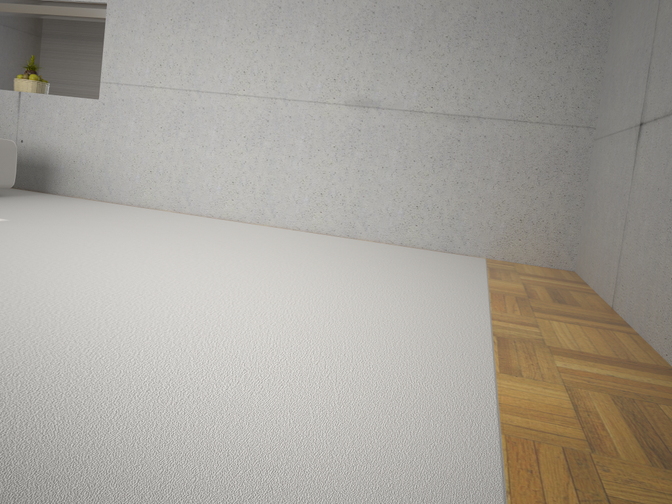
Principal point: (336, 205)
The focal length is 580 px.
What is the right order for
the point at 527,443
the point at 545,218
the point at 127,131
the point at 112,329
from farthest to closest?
1. the point at 127,131
2. the point at 545,218
3. the point at 112,329
4. the point at 527,443

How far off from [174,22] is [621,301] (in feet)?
14.9

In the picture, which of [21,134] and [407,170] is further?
[21,134]

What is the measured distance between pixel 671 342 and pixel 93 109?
5356 millimetres

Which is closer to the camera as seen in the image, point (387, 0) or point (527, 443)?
point (527, 443)

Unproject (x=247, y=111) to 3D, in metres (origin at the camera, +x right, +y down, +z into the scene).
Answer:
(-0.83, -0.88, 5.43)

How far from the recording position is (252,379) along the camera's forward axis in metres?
1.72

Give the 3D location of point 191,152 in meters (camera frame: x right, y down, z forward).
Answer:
(-1.39, -0.51, 5.59)

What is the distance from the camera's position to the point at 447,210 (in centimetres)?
503

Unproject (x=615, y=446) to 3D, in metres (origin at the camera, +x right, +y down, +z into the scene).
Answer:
(0.75, 0.65, 1.56)

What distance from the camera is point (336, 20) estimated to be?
519 cm

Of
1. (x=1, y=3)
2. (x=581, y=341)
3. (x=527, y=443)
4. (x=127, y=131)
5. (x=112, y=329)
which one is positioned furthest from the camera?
(x=1, y=3)

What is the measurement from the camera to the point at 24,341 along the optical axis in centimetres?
181

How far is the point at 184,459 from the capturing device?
48.9 inches

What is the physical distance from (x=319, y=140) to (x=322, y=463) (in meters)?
4.15

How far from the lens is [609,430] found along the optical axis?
1.66 metres

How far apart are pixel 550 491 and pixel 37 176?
6.01m

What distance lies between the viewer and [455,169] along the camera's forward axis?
5.00m

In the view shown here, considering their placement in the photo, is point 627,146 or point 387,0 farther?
point 387,0

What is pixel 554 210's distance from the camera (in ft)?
15.8

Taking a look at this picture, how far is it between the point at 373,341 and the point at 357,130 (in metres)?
3.19

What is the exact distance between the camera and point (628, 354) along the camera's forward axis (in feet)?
8.12

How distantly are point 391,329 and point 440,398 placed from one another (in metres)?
0.70
